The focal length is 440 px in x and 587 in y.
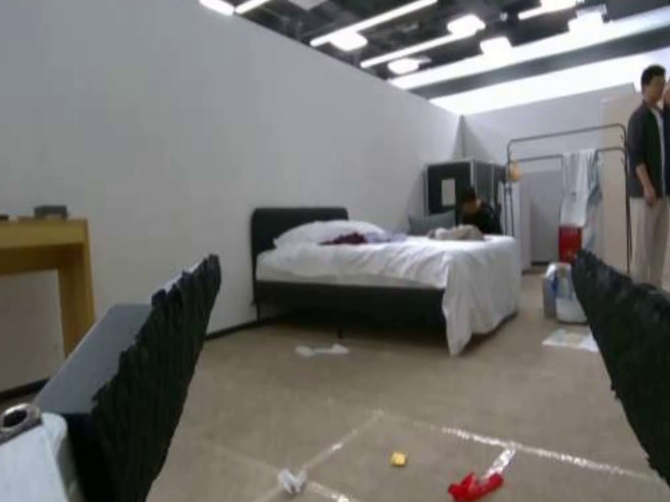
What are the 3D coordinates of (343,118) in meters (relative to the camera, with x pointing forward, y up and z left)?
(5.093, 1.151, -0.106)

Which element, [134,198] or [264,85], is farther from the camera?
[264,85]

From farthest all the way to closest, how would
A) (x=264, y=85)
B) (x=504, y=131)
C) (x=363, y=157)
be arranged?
1. (x=504, y=131)
2. (x=363, y=157)
3. (x=264, y=85)

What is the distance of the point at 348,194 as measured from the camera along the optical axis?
5112 millimetres

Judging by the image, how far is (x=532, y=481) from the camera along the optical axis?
1.397m

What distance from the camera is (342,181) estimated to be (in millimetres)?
5032

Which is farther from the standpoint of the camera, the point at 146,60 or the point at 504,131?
the point at 504,131

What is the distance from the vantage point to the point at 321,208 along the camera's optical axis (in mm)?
4705

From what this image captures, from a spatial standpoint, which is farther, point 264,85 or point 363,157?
point 363,157

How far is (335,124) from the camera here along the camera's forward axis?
4.959m

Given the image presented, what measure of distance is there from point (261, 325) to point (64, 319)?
5.373 feet

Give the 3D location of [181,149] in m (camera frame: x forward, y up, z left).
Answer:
(3.501, 0.592, 1.195)

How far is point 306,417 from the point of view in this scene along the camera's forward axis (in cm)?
203.2

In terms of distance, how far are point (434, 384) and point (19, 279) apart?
2.466 meters

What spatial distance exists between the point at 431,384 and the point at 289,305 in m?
1.749

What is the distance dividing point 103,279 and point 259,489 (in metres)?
2.037

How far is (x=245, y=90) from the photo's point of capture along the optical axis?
4010mm

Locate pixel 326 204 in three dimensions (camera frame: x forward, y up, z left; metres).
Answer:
(4.809, 0.384, 0.085)

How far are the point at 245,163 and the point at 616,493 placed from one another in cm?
338.2

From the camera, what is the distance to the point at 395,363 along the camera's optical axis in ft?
8.814

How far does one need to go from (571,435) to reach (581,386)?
0.536 metres

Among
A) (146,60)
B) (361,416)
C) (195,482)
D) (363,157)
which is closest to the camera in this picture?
(195,482)

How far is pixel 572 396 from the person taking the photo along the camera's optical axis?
1.988 meters
